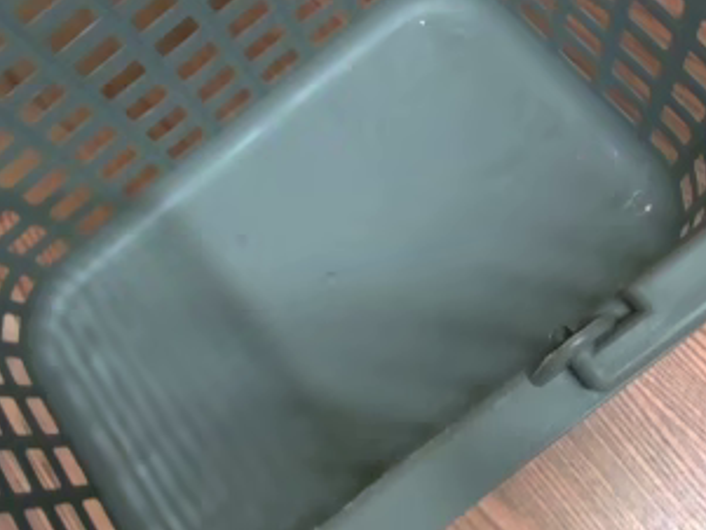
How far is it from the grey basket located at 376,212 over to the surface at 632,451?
19.4 cm

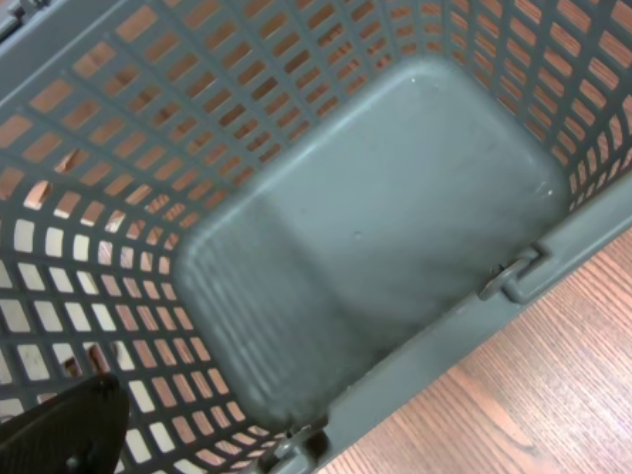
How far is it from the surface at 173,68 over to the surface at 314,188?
17.9 cm

